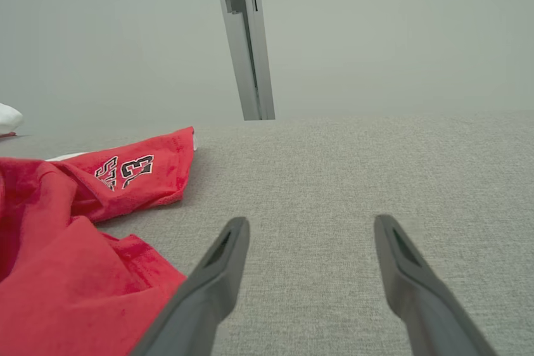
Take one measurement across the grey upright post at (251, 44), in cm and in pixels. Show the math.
True size ≈ 7.9 cm
Edges: (229, 48), (266, 43)
Size in pixels = sqrt((266 - 229)^2 + (48 - 43)^2) = 37 px
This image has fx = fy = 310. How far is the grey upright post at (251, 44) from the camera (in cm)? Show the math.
Distance from the camera = focal length * true size / size in pixels = 310 * 7.9 / 37 = 66.2 cm
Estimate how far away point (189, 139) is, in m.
0.29
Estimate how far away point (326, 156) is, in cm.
31.6
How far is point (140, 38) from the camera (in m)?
0.65
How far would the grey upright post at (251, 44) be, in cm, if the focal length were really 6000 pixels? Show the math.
Distance from the camera = focal length * true size / size in pixels = 6000 * 7.9 / 37 = 1281.1 cm
